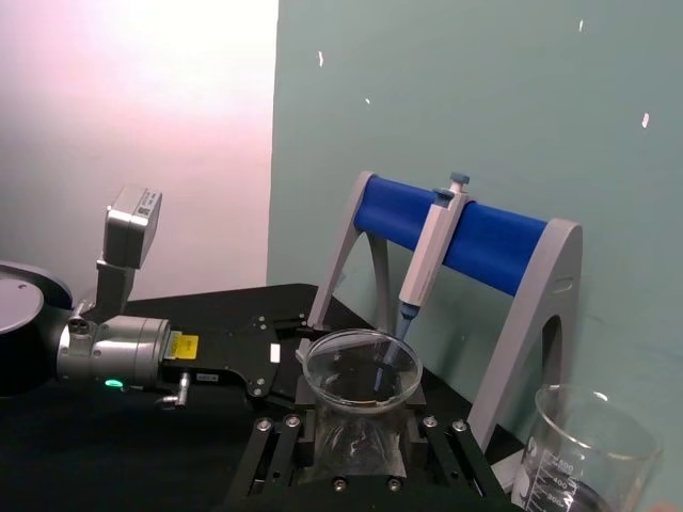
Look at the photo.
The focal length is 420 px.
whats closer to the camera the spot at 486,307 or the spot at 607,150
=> The spot at 607,150.
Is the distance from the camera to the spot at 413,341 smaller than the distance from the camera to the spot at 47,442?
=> No.
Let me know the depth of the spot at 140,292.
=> 101.0 cm.
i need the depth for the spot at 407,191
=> 48.1 cm.
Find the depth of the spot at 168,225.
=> 98.5 cm.
